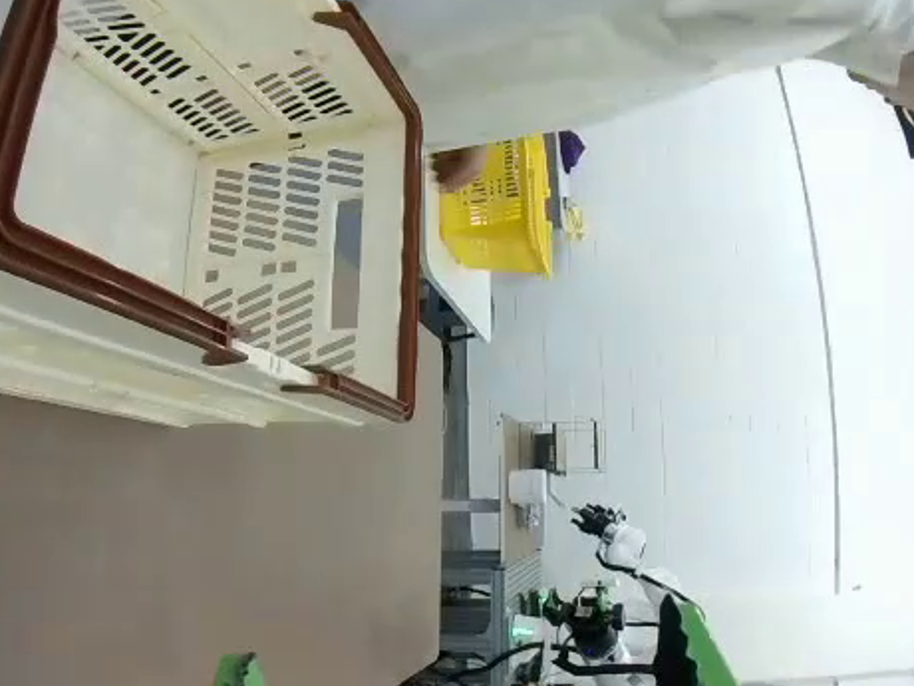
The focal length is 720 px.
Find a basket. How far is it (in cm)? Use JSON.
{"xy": [495, 227], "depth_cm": 137.2}
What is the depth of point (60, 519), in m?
0.434
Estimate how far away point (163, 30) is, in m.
0.399
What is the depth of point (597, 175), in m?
4.600
